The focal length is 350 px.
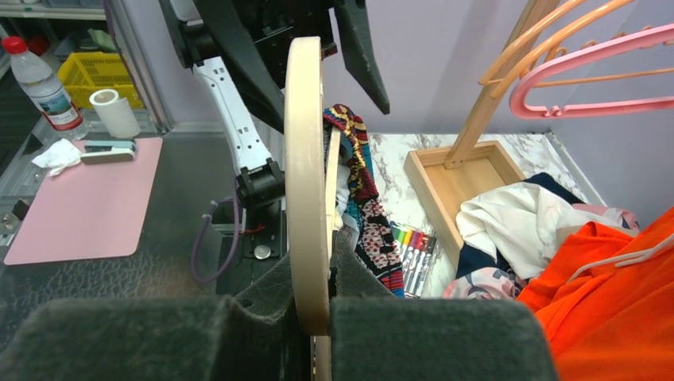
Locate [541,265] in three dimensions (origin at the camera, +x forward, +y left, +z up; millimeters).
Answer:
(605, -358, -129)

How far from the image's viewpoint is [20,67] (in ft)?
2.138

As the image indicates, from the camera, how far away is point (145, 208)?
690 mm

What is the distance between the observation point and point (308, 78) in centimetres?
7.9

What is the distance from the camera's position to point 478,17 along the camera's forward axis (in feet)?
2.326

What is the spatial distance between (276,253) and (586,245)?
1.751 ft

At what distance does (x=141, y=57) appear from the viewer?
0.688m

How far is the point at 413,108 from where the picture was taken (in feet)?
2.901

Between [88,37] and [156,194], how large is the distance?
201.9cm

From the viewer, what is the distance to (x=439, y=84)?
833 mm

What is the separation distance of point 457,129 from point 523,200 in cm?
33.1

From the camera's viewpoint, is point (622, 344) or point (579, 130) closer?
point (622, 344)

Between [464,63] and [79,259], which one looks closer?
[79,259]

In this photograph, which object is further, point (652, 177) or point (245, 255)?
point (652, 177)

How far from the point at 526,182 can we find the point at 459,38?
0.342 m

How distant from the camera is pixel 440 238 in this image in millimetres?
692

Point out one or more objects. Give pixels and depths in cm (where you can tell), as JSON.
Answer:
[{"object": "hanger", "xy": [306, 159]}, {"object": "wooden base tray", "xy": [445, 190], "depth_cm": 78.2}]

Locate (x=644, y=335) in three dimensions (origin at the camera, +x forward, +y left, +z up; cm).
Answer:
(32.8, -29.4, -13.8)
